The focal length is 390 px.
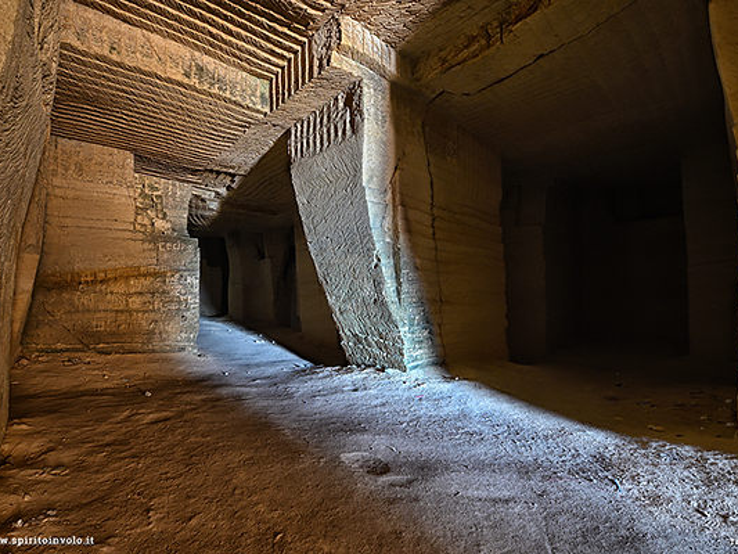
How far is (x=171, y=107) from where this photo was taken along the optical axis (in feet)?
12.1

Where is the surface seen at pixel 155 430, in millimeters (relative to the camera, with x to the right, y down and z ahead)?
(-1267, 911, 2339)

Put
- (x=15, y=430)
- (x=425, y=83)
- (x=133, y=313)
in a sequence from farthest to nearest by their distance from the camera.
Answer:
(x=133, y=313), (x=425, y=83), (x=15, y=430)

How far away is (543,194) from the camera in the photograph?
654 cm

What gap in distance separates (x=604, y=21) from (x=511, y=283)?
4480mm

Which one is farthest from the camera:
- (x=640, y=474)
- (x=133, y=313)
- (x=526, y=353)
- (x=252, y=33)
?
(x=526, y=353)

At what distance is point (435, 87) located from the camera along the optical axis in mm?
3984

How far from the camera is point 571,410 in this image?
3102mm

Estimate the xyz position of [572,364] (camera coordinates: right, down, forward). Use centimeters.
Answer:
(322, 139, 611)

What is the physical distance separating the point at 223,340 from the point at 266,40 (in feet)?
15.6

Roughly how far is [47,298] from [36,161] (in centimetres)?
171

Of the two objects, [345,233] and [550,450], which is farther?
[345,233]

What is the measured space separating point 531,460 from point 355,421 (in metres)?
1.12

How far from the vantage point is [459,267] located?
15.0 ft

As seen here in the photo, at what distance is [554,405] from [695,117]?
13.7 feet

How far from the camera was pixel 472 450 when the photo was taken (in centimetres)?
215

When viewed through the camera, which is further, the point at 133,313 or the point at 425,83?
the point at 133,313

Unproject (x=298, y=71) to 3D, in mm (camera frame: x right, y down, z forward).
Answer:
(-635, -1859, 3536)

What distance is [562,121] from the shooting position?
183 inches

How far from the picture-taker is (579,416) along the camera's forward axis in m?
2.91

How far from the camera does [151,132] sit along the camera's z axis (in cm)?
414

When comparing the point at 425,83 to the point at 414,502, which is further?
the point at 425,83

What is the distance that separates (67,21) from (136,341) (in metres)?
3.19
